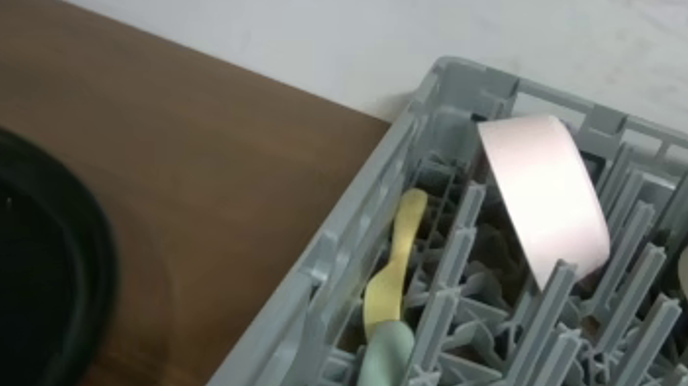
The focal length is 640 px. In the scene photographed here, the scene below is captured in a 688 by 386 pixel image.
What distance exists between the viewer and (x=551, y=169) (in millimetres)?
360

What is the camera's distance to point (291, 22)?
64.4cm

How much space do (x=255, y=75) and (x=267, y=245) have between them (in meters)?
0.29

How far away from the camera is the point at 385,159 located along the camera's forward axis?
0.34m

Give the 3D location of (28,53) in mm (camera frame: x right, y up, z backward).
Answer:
(-272, 121, -597)

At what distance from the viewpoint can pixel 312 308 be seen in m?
0.26

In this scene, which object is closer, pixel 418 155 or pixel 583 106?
pixel 418 155

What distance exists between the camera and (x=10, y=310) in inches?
13.08

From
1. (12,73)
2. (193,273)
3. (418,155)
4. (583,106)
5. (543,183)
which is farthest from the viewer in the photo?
(12,73)

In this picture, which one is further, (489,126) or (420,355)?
(489,126)

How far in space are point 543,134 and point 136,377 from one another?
0.26m

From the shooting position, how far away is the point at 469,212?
0.36 m

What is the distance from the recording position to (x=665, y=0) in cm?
50.7

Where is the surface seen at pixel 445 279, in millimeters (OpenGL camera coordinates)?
(63, -53, -384)

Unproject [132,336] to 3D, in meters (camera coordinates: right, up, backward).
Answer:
(-0.105, -0.072, -0.335)

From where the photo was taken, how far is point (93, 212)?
0.39 m

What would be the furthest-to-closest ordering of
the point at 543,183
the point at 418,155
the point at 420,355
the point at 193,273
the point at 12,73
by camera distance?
the point at 12,73 > the point at 418,155 > the point at 193,273 > the point at 543,183 > the point at 420,355

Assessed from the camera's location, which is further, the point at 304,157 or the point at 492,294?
the point at 304,157

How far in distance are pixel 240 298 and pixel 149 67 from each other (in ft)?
1.10

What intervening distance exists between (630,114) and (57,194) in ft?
1.42

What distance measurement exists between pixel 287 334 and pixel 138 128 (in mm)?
344

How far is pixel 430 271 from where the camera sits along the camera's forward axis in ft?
1.36

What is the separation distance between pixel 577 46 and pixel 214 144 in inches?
12.77
